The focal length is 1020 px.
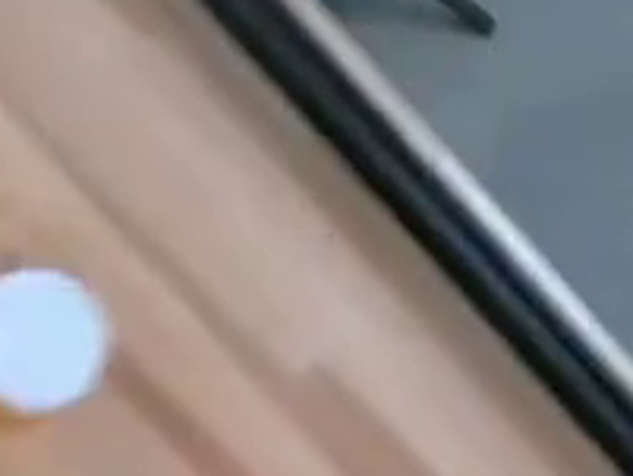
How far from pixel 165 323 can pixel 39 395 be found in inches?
3.81

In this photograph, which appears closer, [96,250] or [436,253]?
[96,250]

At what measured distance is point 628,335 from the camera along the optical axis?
60.62 inches

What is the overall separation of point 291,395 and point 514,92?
1.23m

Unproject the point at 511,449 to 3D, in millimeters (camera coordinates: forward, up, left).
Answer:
(447, -91, -82)

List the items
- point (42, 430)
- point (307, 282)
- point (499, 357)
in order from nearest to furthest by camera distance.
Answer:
point (42, 430) → point (307, 282) → point (499, 357)

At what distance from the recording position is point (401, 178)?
0.45 meters

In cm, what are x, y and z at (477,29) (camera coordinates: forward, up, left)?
(156.7, 29.6, -22.3)

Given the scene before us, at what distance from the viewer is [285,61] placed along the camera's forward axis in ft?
1.45

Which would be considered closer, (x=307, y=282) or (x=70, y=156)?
(x=70, y=156)

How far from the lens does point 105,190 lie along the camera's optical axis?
0.40 metres

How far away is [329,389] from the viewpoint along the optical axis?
42.1cm

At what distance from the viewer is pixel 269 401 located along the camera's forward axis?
409 millimetres

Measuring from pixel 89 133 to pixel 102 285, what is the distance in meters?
0.06

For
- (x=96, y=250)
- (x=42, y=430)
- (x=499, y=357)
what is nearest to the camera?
(x=42, y=430)

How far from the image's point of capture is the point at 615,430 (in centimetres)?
45.8

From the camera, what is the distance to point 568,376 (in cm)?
45.7

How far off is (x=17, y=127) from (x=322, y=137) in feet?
0.43

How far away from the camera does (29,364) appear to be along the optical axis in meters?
0.31

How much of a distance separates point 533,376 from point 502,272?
0.159 feet

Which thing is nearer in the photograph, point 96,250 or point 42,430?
point 42,430

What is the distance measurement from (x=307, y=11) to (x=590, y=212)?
1.19 meters

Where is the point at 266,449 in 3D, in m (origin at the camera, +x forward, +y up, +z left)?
(0.403, -0.084, 0.021)
